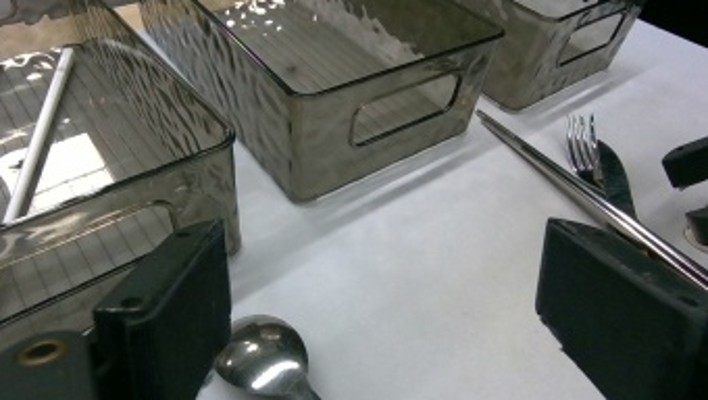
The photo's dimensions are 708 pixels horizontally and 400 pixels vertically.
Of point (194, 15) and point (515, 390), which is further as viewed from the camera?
point (194, 15)

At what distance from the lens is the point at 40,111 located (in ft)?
0.98

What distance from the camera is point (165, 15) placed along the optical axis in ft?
1.07

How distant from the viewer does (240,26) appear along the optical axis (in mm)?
408

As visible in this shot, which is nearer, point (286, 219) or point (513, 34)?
point (286, 219)

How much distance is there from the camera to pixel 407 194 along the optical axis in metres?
0.28

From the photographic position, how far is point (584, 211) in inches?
11.43

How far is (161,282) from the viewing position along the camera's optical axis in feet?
0.23

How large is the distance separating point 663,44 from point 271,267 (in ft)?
1.55

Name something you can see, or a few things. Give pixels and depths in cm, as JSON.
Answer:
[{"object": "spoon", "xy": [263, 361], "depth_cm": 18.8}]

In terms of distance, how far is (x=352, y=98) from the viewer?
0.23m

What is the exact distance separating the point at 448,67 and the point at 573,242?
19.6 cm

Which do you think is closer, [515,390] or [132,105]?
[515,390]

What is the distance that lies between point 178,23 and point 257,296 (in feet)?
0.67

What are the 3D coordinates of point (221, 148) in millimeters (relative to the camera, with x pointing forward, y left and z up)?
(184, 54, 21)

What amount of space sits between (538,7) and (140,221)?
0.42 m

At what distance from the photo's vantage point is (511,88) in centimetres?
34.7

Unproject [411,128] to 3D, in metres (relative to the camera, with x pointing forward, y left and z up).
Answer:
(0.283, -0.035, 0.044)
